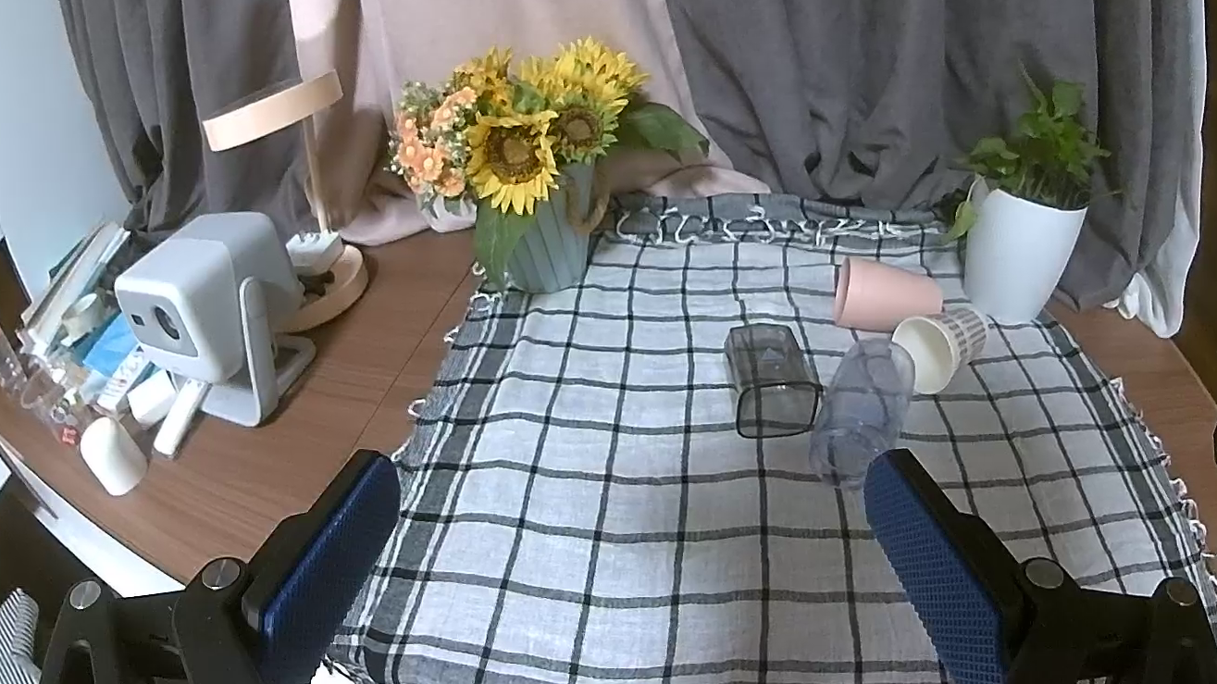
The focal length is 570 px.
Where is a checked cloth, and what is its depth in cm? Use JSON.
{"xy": [614, 580], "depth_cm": 35.0}
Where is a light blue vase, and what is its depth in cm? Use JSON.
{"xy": [552, 254], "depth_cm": 61.9}
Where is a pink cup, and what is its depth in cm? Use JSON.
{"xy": [876, 296], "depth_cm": 51.8}
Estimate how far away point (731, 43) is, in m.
0.617
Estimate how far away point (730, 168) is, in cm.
76.2
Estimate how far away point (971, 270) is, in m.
0.570
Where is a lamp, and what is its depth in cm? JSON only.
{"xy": [285, 105], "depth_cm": 48.7}
